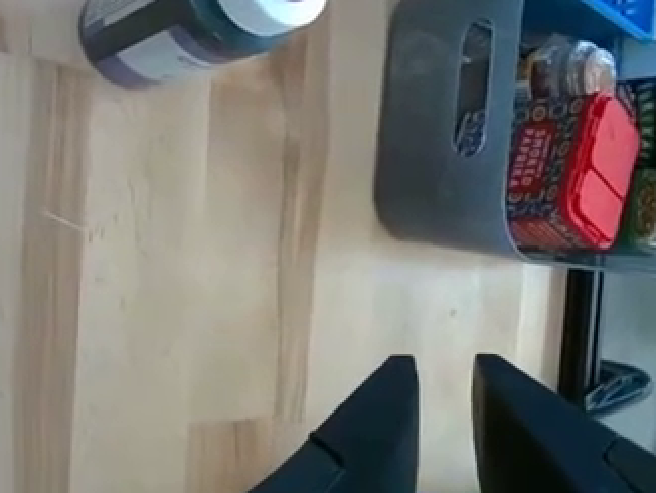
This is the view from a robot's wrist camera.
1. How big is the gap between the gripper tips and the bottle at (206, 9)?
11.9 centimeters.
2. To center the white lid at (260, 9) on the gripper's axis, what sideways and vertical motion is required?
Left 4.4 centimeters; up 6.1 centimeters.
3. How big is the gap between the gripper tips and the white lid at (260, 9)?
10.7 centimeters.
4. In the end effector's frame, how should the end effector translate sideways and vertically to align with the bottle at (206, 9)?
Left 5.9 centimeters; up 6.1 centimeters.
